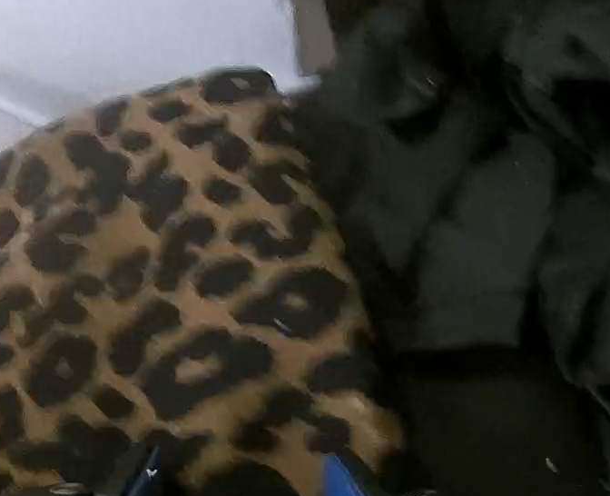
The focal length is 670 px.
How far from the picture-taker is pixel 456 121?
8.87 inches

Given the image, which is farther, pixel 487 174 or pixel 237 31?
pixel 237 31

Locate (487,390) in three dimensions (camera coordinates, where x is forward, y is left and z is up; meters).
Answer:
(0.196, -0.055, -0.042)

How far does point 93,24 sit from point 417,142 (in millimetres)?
129

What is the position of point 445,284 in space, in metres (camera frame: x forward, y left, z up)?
(0.203, -0.043, -0.011)

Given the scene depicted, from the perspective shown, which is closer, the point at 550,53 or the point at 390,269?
the point at 550,53

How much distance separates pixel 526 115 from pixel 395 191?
51 millimetres

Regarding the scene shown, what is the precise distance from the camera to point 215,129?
0.659 ft

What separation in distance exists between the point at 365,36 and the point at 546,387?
0.14m

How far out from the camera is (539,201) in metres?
0.20

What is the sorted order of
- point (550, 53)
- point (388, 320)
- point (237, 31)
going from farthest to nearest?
point (237, 31)
point (388, 320)
point (550, 53)

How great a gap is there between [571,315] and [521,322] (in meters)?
0.02

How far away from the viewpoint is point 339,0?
1.731ft

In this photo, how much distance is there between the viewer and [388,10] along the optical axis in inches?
9.72

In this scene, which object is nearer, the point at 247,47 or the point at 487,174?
the point at 487,174

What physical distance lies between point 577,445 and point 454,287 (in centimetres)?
6.1

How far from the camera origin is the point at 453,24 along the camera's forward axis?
0.693 feet

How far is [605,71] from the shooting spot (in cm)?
16.1

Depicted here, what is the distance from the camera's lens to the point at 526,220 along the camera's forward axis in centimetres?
19.6

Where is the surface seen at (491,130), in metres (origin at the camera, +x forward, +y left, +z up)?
(0.219, -0.062, 0.040)

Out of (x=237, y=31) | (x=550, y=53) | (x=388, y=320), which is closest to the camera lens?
(x=550, y=53)

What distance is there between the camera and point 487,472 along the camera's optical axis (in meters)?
0.18

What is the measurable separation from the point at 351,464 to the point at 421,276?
0.311 ft
